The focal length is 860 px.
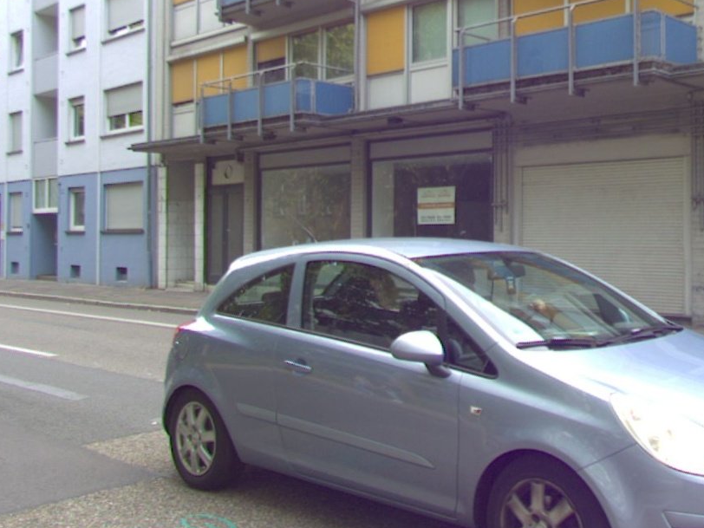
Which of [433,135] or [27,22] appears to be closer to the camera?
[433,135]

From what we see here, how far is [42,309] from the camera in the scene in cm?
2144

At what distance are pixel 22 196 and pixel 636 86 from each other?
2485cm

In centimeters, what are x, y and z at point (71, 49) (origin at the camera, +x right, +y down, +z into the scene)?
(-878, -670, 2924)

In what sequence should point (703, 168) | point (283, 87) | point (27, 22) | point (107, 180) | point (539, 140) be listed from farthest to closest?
1. point (27, 22)
2. point (107, 180)
3. point (283, 87)
4. point (539, 140)
5. point (703, 168)

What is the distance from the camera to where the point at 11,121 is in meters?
32.8

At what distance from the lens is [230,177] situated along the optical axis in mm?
22218

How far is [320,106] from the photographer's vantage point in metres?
17.8

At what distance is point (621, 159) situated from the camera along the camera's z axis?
44.4 feet

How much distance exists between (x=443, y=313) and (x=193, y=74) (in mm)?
19402

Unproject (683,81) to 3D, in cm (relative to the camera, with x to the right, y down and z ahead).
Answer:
(481, -258, 1189)

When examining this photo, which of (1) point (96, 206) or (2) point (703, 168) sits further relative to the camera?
(1) point (96, 206)

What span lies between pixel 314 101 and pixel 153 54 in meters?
8.78

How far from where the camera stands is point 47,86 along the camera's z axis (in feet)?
100

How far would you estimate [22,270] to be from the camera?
31.9 metres

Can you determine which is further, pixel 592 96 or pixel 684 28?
pixel 592 96

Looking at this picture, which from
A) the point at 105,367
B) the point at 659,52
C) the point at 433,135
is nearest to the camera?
the point at 105,367

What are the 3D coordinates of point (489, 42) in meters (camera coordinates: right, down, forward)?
(2.22, -3.50, 13.68)

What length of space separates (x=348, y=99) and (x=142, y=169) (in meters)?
9.11

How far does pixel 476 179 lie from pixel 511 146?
11.4m

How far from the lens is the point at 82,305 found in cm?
2278

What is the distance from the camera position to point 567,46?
493 inches

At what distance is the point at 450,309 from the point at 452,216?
11370 millimetres
